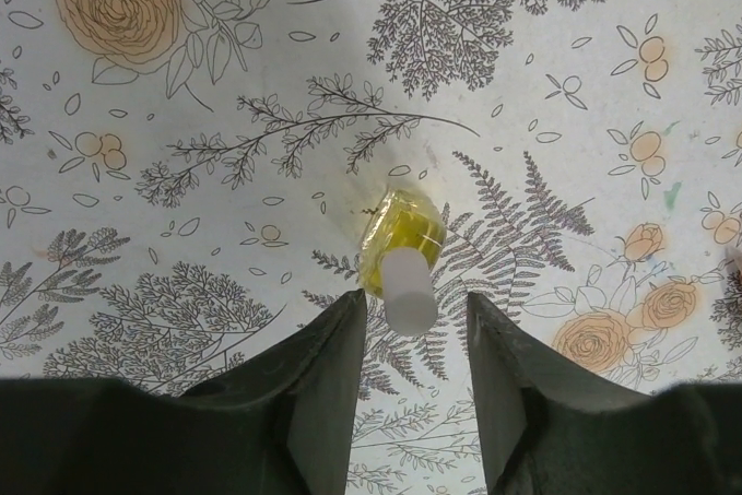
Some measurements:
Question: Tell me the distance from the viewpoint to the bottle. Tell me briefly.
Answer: The camera is separated from the bottle by 16.3 cm.

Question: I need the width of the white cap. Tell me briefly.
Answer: The breadth of the white cap is about 1.5 cm.

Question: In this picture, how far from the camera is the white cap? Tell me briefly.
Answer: Measured from the camera, the white cap is 13.3 cm away.

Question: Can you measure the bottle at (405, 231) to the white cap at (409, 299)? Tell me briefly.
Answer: Between the bottle at (405, 231) and the white cap at (409, 299), the distance is 3.6 cm.

